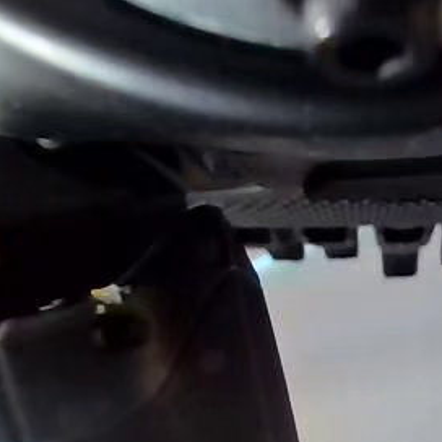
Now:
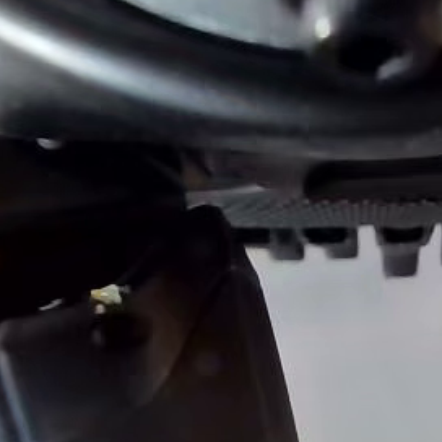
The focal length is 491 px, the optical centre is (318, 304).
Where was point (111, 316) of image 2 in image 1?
on the gripper
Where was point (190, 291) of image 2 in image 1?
on the gripper
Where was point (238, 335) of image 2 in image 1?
on the gripper
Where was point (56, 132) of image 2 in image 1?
on the gripper
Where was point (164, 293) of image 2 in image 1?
on the gripper
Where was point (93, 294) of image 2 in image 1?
on the gripper
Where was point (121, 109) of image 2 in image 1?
on the gripper
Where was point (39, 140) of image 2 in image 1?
on the gripper
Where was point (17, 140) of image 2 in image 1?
on the gripper
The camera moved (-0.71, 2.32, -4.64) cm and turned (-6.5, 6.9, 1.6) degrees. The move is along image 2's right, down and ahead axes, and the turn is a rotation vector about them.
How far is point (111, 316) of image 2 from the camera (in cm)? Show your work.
Same point in image 1: it moves with the camera, so can't triangulate
Estimated depth ≈ 5.8 cm
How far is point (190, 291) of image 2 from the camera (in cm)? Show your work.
Same point in image 1: it moves with the camera, so can't triangulate
Estimated depth ≈ 6.5 cm
